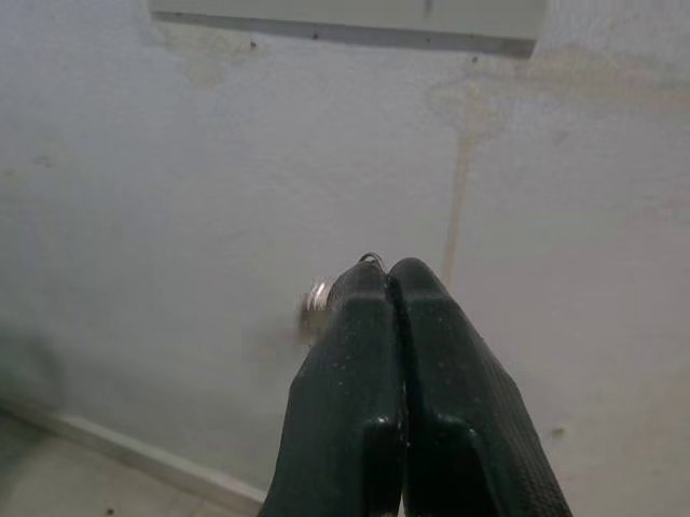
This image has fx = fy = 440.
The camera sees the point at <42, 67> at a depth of 0.458 m.
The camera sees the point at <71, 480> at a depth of 0.896 m.
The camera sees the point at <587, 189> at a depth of 0.323 m.
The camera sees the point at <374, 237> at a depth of 0.417 m.
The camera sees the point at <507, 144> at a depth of 0.327 m.
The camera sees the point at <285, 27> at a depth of 0.342 m.
